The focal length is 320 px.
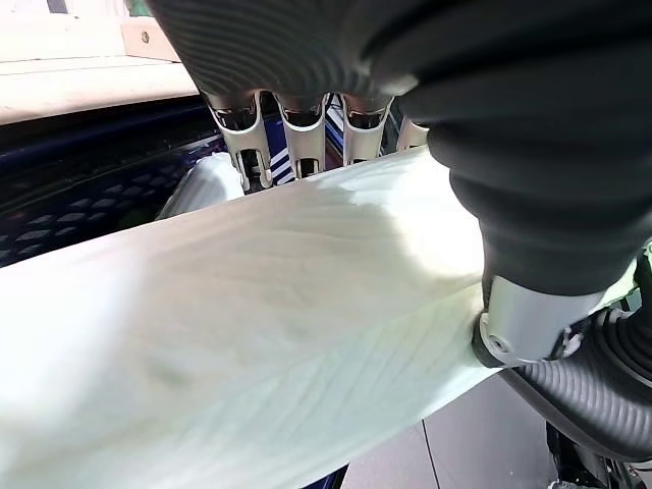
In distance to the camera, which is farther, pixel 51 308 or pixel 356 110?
pixel 356 110

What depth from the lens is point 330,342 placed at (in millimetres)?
84

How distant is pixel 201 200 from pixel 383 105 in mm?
245

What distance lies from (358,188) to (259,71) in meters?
0.050

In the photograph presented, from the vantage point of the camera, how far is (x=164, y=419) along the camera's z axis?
73 millimetres

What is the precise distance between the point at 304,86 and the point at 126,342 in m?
0.075

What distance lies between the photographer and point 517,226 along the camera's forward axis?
57 millimetres

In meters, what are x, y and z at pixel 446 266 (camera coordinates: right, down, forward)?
(0.036, 0.001, 0.100)

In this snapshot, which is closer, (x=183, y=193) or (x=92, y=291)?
(x=92, y=291)

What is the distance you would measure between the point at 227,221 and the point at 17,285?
2.21 inches

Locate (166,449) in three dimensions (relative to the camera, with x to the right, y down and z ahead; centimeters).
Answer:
(-3.9, 4.3, 7.4)

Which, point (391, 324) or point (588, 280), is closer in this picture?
point (588, 280)

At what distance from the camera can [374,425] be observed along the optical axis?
9.8 cm

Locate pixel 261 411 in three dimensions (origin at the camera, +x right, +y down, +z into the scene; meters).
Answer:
(-0.018, 0.037, 0.081)

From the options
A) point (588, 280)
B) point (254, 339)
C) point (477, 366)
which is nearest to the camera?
point (588, 280)

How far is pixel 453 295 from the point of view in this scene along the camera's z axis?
93mm

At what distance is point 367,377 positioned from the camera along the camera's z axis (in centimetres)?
9.2

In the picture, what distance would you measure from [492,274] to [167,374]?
3.15 inches

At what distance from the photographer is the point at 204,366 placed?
0.256 ft

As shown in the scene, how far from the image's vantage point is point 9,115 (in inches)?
4.30

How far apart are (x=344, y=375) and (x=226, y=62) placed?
8.3 cm

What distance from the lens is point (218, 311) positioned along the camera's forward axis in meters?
0.086

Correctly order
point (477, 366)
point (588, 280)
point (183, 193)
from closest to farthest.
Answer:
point (588, 280)
point (477, 366)
point (183, 193)
